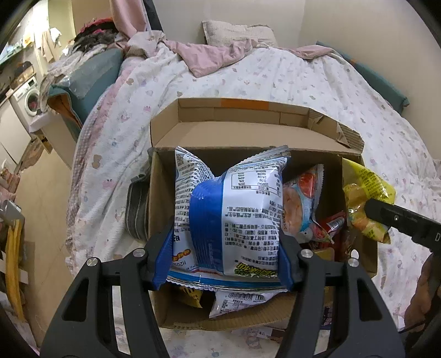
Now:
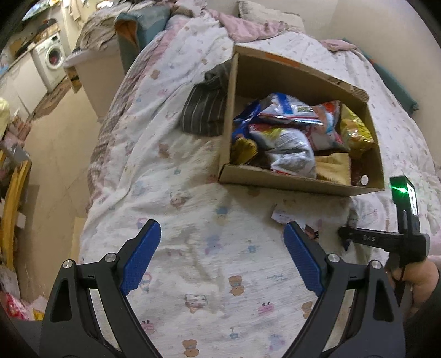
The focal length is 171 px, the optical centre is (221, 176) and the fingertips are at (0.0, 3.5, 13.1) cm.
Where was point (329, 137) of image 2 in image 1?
[304, 236]
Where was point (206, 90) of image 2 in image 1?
[145, 187]
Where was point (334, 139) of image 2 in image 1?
[311, 237]
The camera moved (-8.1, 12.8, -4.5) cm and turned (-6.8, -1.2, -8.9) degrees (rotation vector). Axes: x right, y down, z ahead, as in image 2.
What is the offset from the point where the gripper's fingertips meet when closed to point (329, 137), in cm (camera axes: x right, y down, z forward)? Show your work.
In image 1: (304, 236)
Lens distortion: too large to triangulate
Estimated depth ≈ 22.9 cm
Right of the camera ≈ 17.4 cm
Down from the camera ≈ -6.3 cm
From the fingertips = (right, down, depth) - fingertips = (17.4, -6.3, 22.9) - (0.0, 3.5, 13.1) = (17.4, -9.8, 9.8) cm
If I closed now, would that point be between the fingertips? no
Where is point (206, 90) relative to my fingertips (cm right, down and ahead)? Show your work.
In image 1: (145, 187)
Lens distortion: too large to triangulate
Estimated depth ≈ 28.3 cm
Right of the camera ≈ -2.7 cm
Down from the camera ≈ -15.8 cm
From the fingertips = (right, down, depth) - fingertips = (-2.7, -15.8, 28.3) - (0.0, 3.5, 13.1) = (-2.7, -19.3, 15.2) cm
If I closed now, would that point be between the fingertips? no
